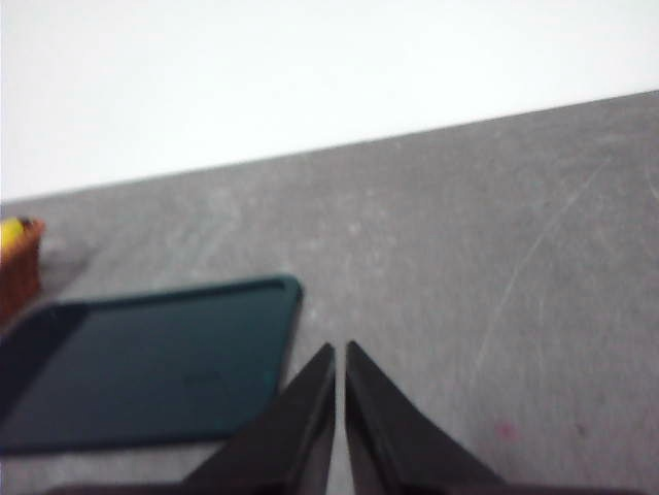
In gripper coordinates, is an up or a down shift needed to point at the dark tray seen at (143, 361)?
down
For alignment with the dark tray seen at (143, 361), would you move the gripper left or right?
left
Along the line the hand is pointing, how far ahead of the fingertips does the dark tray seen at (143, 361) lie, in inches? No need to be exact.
8 in
